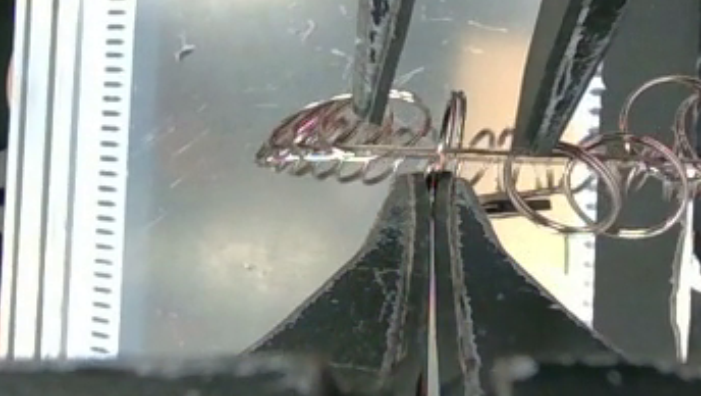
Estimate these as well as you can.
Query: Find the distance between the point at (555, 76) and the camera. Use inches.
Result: I'd say 5.0 inches.
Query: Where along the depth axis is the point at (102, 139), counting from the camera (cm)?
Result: Close to 67.9 centimeters.
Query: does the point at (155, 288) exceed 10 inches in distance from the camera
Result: Yes.
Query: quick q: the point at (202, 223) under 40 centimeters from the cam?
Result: No.
